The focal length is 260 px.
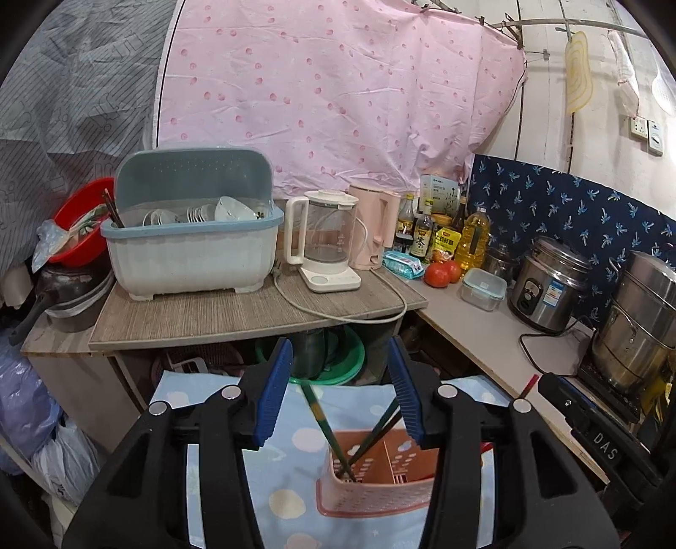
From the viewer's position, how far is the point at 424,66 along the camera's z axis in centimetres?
74.6

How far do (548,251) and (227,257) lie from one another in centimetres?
84.6

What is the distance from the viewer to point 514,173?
34.30 inches

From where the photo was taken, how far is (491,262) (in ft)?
2.924

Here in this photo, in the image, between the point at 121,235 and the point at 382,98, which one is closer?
the point at 121,235

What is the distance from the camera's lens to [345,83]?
25.87 inches

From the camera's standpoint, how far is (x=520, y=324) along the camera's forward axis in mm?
658

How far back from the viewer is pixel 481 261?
872 mm

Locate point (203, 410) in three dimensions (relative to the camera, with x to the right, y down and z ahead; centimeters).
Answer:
(-4.2, 4.2, 6.5)

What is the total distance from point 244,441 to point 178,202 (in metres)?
0.712

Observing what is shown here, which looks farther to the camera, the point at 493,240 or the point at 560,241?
the point at 493,240

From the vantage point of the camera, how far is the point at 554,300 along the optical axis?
56.7 cm

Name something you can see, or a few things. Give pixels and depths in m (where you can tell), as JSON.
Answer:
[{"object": "counter", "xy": [486, 334], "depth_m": 0.595}, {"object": "steel pot", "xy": [642, 321]}, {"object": "pink kettle", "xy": [376, 228], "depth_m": 0.723}, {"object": "glass kettle", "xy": [325, 240]}, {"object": "rice cooker", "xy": [549, 287], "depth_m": 0.571}, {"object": "wooden shelf", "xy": [254, 312], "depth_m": 0.512}]

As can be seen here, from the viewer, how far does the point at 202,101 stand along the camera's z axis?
51.6 centimetres

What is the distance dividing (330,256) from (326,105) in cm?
47.3

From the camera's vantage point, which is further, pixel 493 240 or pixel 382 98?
pixel 493 240

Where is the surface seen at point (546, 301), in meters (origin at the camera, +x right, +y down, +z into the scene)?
(0.614, 0.080, 0.584)

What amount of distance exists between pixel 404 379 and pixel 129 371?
2.057ft
